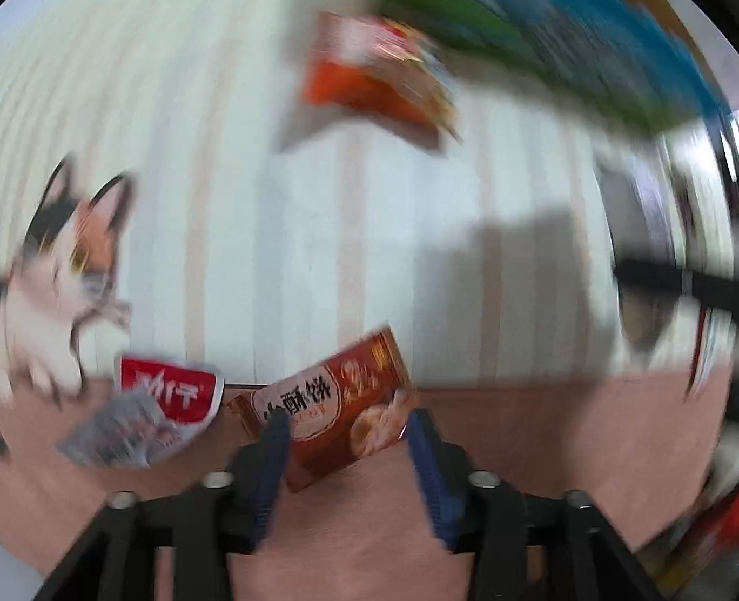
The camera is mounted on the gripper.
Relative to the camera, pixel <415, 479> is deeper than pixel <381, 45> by 0.049 m.
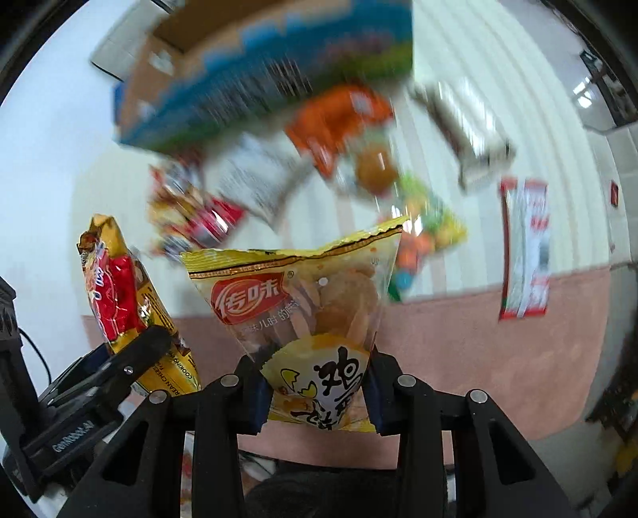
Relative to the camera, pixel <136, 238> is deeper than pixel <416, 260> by 0.121 m.
